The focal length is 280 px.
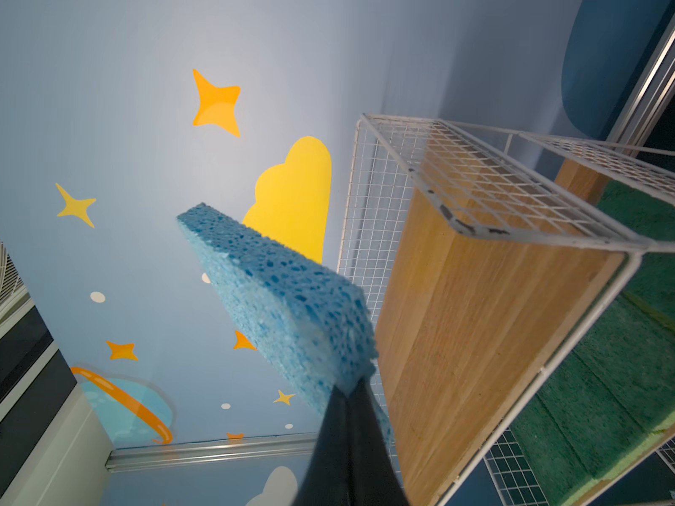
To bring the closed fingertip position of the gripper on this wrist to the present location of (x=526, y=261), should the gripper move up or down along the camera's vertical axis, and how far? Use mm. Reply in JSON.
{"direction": "up", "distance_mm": 42}

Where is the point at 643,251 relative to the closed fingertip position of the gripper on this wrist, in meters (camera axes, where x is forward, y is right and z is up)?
(0.011, 0.117, 0.047)

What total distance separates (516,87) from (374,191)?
0.749 ft

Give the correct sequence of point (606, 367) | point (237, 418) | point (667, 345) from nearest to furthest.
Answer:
point (667, 345) → point (606, 367) → point (237, 418)

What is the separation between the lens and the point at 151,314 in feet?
1.62

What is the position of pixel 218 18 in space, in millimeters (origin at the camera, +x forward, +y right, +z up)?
(297, -128, 237)

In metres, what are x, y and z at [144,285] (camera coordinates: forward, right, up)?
(0.463, -0.310, -0.048)

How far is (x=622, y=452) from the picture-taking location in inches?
9.05

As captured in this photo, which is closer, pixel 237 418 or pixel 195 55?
pixel 195 55

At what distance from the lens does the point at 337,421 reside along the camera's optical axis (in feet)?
0.25

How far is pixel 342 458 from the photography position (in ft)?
0.22

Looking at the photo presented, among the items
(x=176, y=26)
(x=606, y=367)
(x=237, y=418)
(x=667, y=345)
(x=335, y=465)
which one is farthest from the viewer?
(x=237, y=418)

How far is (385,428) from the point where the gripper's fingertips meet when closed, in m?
0.04

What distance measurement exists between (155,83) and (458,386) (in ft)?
1.38

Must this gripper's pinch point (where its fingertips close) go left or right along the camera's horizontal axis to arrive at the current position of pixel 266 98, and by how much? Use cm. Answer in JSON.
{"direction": "left", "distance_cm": 8.9}

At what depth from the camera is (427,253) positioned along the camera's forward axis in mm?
259

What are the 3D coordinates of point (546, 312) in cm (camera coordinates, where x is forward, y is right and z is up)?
(13.9, 10.3, -2.7)

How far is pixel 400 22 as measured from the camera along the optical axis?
318 mm

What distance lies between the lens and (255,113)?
0.35 meters

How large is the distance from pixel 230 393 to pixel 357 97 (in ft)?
1.99

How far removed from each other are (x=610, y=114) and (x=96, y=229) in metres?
0.76

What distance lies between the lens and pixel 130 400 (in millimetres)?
601

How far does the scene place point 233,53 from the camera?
1.036 ft

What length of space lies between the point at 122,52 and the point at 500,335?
17.21 inches

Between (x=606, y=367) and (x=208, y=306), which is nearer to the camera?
(x=606, y=367)

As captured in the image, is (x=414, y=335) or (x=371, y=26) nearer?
(x=414, y=335)

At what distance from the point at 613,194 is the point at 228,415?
0.77 meters
